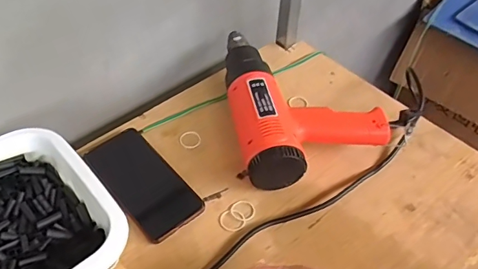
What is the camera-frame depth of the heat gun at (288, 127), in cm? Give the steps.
Edge pixels: (231, 113), (384, 113)
Actual size across the line of sight ≈ 21.5 cm
Size in the image = 384 - 231 = 153 px
Focal length ≈ 440 px
Distance from the camera = focal length × actual size / size in the image = 440 × 21.5 / 153 = 61.8 cm
